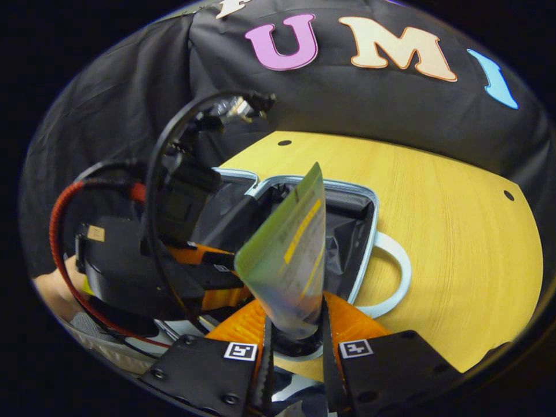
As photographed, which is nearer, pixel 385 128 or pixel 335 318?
pixel 335 318

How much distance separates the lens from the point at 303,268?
8.2cm

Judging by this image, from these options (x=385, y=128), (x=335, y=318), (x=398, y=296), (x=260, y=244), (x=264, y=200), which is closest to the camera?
(x=260, y=244)

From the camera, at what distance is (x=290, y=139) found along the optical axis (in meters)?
0.684

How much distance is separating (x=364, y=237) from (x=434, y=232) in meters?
0.173

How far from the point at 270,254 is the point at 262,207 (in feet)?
0.977

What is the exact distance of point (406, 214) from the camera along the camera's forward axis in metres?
0.312

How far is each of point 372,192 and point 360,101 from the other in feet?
1.453

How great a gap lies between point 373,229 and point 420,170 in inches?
14.32

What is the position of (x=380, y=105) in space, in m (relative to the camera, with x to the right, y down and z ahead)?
(0.328, -0.396, 0.452)

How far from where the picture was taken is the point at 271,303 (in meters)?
0.068

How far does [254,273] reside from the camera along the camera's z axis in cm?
5.8

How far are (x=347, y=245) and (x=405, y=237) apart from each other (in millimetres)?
115

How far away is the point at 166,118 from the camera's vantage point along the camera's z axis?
53.7cm

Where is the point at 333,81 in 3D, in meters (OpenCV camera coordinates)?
(0.171, -0.489, 0.464)

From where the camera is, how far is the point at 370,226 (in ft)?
0.815

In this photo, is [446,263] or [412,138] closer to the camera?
[446,263]

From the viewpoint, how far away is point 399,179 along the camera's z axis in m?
0.394

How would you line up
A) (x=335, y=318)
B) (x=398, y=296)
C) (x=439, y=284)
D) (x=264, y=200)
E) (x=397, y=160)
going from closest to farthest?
(x=335, y=318)
(x=398, y=296)
(x=439, y=284)
(x=264, y=200)
(x=397, y=160)

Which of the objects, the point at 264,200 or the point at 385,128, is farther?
the point at 385,128

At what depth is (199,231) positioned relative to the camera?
363mm

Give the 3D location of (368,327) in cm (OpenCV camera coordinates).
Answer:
(5.0, 7.8, 7.6)

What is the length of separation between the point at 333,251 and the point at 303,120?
60.1 centimetres
